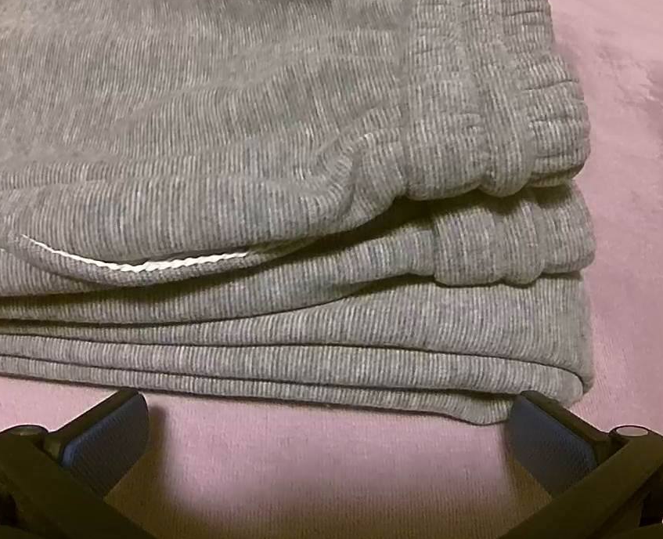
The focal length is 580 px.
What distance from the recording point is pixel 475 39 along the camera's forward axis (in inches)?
7.40

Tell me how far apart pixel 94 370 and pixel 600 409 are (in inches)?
6.84

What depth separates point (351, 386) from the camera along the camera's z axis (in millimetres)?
176

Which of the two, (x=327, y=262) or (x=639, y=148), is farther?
(x=639, y=148)

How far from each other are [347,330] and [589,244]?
0.09m

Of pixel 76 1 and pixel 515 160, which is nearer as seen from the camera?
pixel 515 160

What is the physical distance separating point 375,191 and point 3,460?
0.12 metres

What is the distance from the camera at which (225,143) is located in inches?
7.12

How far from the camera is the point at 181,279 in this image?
0.512 ft

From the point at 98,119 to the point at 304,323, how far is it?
112 mm

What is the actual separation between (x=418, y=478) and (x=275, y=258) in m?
0.08

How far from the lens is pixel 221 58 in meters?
0.22

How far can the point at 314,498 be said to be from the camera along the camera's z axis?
0.16 meters

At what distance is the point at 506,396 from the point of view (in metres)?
0.18

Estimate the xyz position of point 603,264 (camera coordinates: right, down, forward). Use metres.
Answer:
(0.114, -0.002, 0.225)

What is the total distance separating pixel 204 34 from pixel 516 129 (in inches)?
5.56

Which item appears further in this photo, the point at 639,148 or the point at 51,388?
the point at 639,148

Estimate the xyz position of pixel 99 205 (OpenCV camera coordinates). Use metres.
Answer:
(-0.063, -0.017, 0.149)

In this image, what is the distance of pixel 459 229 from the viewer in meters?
0.17

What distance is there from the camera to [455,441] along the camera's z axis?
0.18m

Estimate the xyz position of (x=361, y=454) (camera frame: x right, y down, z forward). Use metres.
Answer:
(0.009, 0.057, 0.173)
